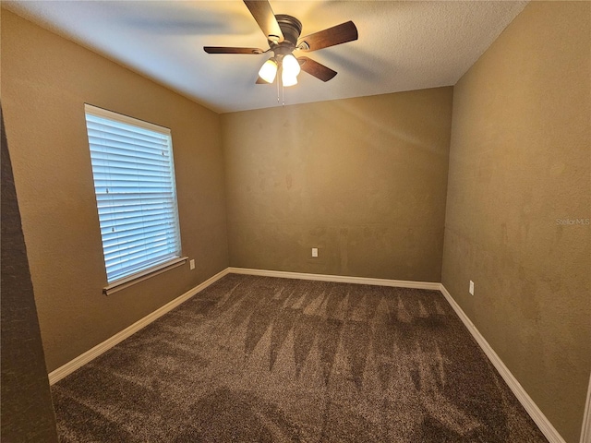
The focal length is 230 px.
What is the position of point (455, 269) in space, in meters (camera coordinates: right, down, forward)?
(1.69, 0.51, 2.46)

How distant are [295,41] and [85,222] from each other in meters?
2.06

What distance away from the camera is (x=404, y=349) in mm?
1883

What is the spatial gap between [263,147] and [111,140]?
1744 millimetres

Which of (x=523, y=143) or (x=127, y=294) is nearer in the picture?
(x=523, y=143)

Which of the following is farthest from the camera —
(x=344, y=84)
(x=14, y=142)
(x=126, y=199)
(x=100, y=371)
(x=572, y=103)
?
(x=344, y=84)

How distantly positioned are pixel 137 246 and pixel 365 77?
2.81 m

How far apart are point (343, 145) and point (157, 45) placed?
209 centimetres

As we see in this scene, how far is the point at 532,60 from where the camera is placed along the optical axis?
1387 mm

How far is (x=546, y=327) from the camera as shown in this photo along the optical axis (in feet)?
4.18

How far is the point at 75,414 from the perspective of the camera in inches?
54.9

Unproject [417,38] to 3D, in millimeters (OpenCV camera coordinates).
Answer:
(919, -1376, 1748)

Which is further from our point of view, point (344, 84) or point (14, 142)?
point (344, 84)

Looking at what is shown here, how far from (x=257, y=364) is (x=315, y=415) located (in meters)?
0.57

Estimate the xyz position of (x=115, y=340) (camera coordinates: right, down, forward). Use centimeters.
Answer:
(-157, 103, 203)

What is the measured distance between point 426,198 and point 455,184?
1.19ft

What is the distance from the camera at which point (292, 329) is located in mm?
2168

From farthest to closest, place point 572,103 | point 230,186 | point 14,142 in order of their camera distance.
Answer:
point 230,186 → point 14,142 → point 572,103

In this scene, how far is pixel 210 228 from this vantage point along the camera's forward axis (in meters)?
3.23

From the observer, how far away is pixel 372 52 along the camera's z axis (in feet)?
6.31

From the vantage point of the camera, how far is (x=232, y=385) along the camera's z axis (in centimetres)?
158

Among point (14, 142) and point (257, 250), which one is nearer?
point (14, 142)

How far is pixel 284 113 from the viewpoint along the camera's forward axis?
312 cm
